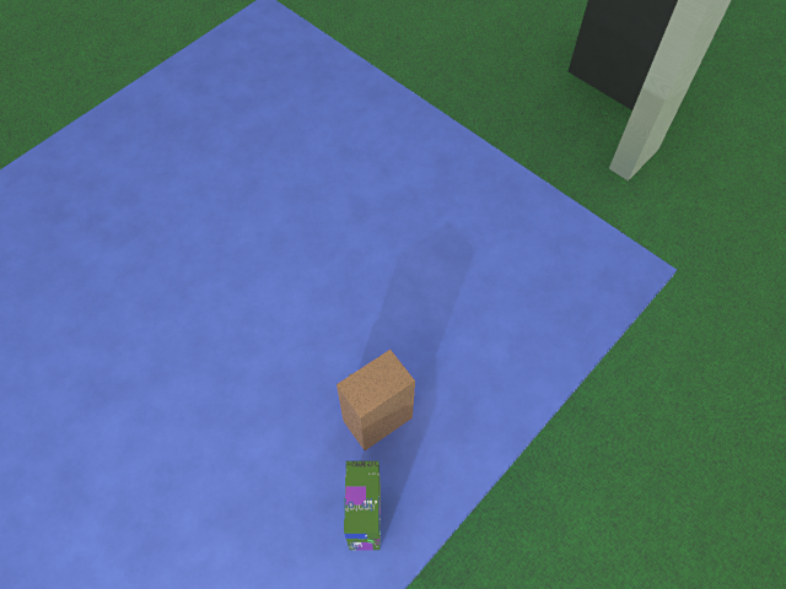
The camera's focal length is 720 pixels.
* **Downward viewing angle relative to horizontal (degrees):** 61
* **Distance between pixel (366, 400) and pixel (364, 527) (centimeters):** 17.4
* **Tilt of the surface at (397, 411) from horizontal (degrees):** 90
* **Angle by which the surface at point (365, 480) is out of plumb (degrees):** 90
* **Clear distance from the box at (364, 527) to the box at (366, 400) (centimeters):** 5.7
